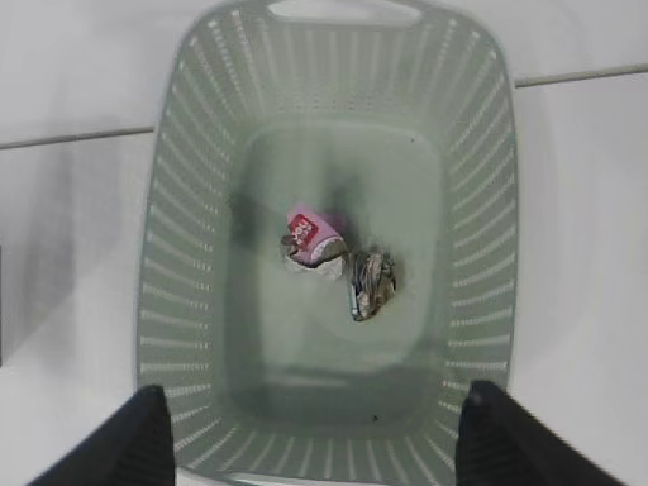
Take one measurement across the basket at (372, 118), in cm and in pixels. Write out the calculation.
True size ≈ 15.7 cm
Opposite edges: (144, 228), (515, 255)
Size in pixels = √((515 - 144)² + (255 - 228)²) = 372 px
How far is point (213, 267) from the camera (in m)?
0.341
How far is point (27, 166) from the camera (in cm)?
36.3
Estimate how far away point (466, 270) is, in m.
0.320
